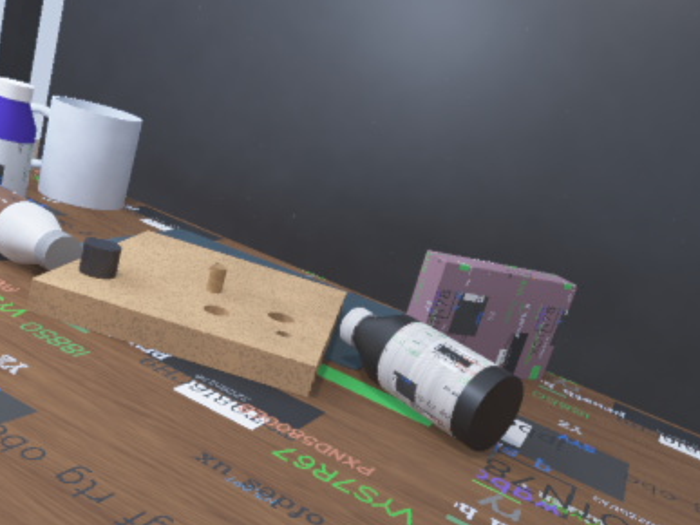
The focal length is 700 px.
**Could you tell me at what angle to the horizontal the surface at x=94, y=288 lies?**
2°

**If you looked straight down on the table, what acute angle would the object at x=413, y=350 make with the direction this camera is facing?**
46°

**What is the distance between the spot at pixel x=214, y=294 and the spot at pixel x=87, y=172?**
12.0 inches

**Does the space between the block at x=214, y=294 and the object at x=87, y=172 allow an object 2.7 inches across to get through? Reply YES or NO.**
YES

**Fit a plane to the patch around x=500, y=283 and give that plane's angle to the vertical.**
1°

